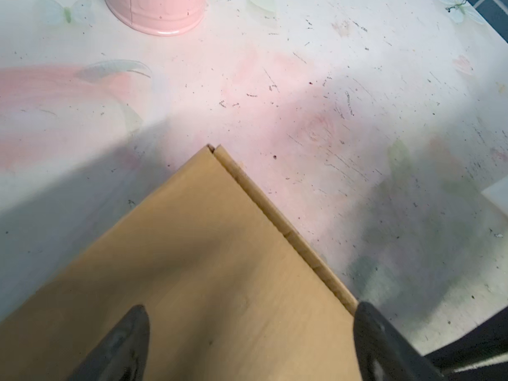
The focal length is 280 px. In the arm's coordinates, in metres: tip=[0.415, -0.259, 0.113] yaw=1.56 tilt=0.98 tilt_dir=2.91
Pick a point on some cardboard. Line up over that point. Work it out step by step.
Cardboard: pixel (250, 309)
Going straight down, the gripper lands at: (223, 316)
Gap right in the image ≈ 0.011 m
Gap up in the image ≈ 0.003 m
Image right, in the arm's axes = (cos(yaw), sin(yaw)) = (cos(1.56), sin(1.56)) = (0.011, 1.000)
Image up, in the arm's axes = (-sin(yaw), cos(yaw)) = (-1.000, 0.011)
Move = gap right × image right + gap up × image up = 0.011 × (0.011, 1.000) + 0.003 × (-1.000, 0.011) = (-0.003, 0.011) m
Goal = tip + move = (0.415, -0.259) + (-0.003, 0.011) = (0.412, -0.248) m
Length of the move = √((-0.003)² + 0.011²) = 0.011 m
Lined up before moving (within 0.02 m)? 0.011 < 0.02, so yes
